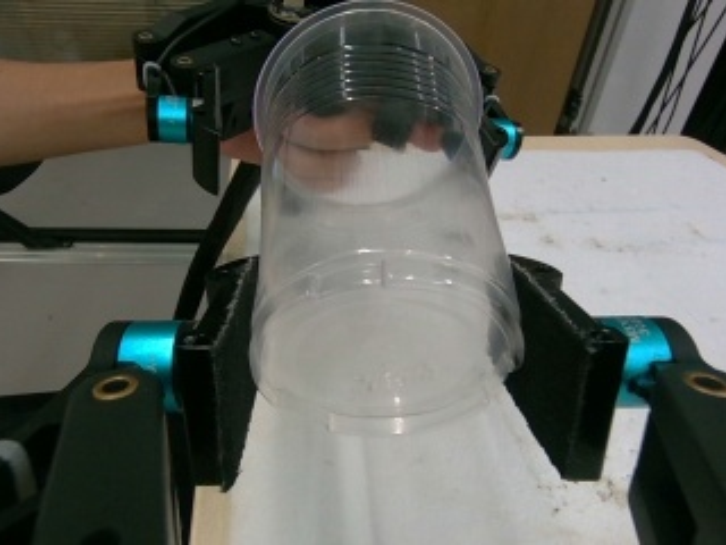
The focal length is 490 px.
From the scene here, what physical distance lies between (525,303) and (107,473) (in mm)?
77

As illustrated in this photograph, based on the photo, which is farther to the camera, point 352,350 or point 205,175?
point 205,175

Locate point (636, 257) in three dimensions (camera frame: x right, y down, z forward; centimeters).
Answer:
(20.9, -1.1, 39.4)

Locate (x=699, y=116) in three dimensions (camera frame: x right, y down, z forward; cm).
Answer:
(83.5, -38.7, 128.6)

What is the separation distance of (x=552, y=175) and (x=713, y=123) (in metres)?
1.035

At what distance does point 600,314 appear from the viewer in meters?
0.334

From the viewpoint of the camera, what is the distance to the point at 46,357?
992mm

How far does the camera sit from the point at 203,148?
0.151 meters

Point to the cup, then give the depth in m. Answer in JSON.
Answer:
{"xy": [380, 282], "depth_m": 0.079}

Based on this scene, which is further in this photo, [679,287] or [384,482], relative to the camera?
[679,287]

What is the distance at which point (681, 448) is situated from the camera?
2.53 inches

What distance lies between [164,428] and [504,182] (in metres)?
0.470

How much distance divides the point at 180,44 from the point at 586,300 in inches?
11.61

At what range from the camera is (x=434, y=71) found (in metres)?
0.117

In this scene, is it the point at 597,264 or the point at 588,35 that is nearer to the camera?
the point at 597,264

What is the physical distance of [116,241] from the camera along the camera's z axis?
1245 millimetres

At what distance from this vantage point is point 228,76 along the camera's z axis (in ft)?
0.565

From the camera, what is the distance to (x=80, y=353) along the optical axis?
1008 mm
